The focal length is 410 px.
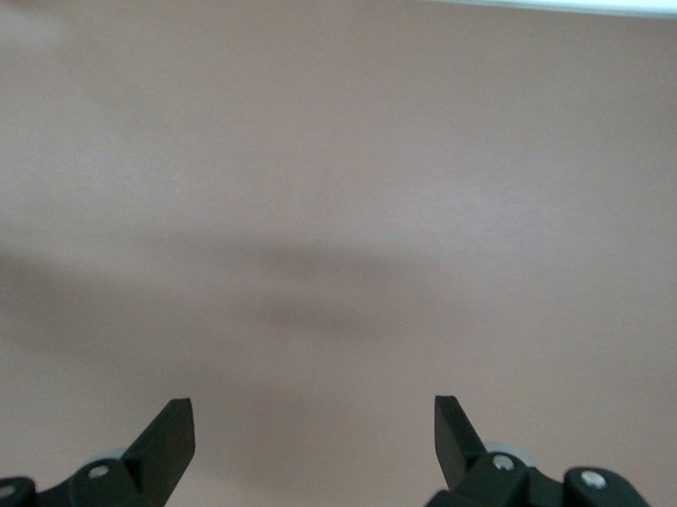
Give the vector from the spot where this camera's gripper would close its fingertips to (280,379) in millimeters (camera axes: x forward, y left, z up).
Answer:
(395, 72, -111)

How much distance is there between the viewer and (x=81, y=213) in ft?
1.956

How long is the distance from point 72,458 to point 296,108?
2.047ft

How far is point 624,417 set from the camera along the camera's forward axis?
0.486 m

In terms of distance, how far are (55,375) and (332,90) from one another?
589 millimetres

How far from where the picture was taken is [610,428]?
490mm

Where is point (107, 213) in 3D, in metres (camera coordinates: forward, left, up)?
(0.589, 0.339, 0.060)

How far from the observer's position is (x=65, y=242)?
0.604m

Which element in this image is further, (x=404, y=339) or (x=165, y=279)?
(x=165, y=279)

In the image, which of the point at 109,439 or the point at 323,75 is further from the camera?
the point at 109,439

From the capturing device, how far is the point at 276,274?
0.551 metres

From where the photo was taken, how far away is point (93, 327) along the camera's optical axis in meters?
0.604

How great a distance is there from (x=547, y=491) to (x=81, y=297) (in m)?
0.667

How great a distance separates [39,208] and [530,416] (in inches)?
29.38

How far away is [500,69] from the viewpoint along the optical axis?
1.597ft

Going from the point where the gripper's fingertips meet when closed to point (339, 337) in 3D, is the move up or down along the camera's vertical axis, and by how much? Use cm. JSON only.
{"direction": "down", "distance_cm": 4.9}

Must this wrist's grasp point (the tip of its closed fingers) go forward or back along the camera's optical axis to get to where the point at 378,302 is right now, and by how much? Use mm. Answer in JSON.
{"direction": "forward", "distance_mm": 366}

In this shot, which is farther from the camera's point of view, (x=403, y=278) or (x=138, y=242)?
(x=138, y=242)

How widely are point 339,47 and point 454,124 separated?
0.177m

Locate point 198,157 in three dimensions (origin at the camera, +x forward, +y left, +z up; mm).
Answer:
(560, 196, 134)

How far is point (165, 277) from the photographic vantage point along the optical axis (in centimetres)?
57.9

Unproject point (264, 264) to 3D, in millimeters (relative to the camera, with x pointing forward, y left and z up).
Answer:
(552, 103, -13)

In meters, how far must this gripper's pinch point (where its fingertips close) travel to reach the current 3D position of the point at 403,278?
0.371

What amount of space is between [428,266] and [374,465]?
27.5 centimetres

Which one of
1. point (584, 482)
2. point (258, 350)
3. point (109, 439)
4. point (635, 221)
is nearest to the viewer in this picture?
point (584, 482)

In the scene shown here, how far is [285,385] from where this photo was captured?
55.8cm

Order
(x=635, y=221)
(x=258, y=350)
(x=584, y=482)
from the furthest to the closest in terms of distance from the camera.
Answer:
(x=258, y=350) → (x=635, y=221) → (x=584, y=482)
